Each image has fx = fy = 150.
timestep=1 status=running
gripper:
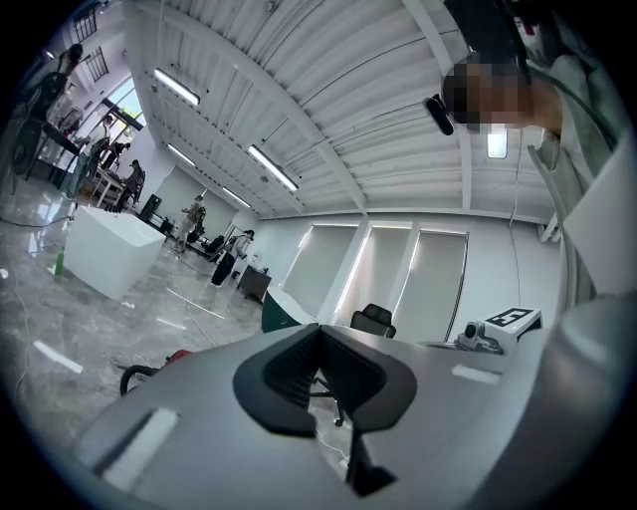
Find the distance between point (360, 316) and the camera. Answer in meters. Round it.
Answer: 1.7
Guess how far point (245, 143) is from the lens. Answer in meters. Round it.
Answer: 2.6
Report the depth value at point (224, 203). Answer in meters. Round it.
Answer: 5.0
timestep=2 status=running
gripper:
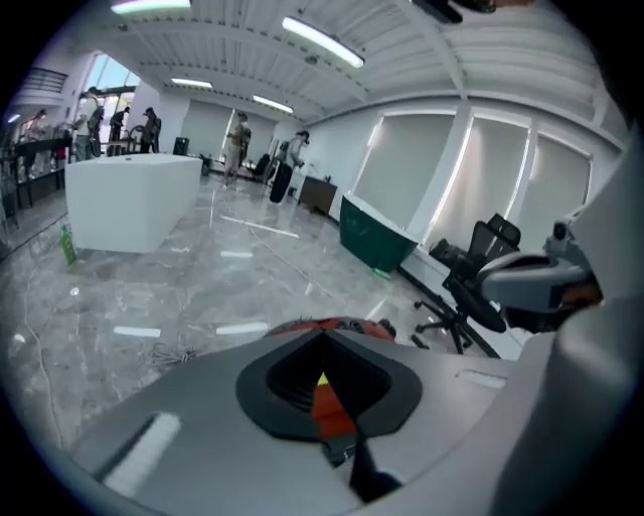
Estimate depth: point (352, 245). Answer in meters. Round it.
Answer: 1.9
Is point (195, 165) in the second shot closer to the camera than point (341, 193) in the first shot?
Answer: Yes
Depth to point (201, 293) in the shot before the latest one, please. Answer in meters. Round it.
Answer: 2.2
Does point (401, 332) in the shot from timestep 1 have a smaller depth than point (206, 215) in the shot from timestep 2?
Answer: No
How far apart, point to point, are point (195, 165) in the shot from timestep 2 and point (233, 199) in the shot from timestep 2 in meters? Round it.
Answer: 1.1
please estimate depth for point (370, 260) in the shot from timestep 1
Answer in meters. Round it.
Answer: 2.6
